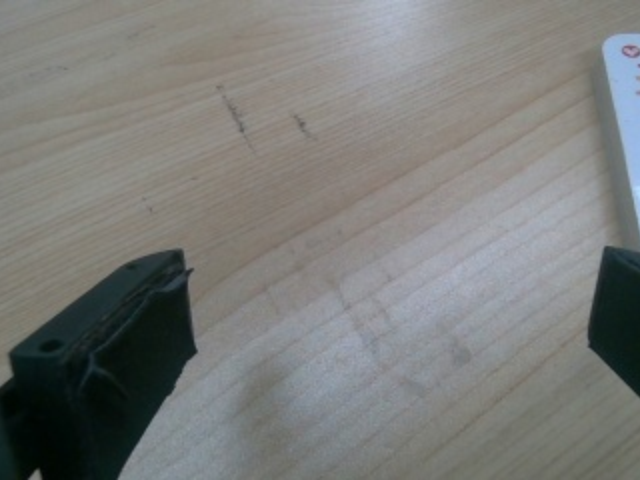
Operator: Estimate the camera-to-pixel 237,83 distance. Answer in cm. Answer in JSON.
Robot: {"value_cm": 18.4}
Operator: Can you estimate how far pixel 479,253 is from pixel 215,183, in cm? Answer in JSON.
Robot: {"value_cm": 9.5}
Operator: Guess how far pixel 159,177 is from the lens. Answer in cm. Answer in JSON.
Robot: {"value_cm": 16.4}
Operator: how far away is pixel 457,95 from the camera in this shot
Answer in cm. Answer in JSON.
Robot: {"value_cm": 16.8}
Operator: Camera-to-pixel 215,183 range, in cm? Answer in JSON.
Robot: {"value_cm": 16.0}
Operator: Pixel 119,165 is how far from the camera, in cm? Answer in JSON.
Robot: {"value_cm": 16.9}
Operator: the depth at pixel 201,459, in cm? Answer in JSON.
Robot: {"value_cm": 11.8}
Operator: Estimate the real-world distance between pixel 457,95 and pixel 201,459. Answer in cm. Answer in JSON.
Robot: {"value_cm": 15.3}
